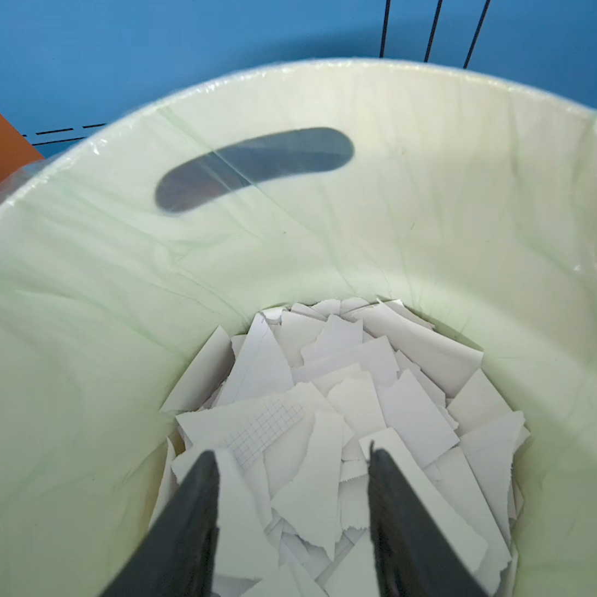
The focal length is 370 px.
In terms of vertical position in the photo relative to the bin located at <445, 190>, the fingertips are further down.
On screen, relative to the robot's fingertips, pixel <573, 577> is lower.
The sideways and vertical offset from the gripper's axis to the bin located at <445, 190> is 6.6 centimetres to the right and 4.1 centimetres up.
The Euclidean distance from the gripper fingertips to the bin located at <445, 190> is 12.5 centimetres.
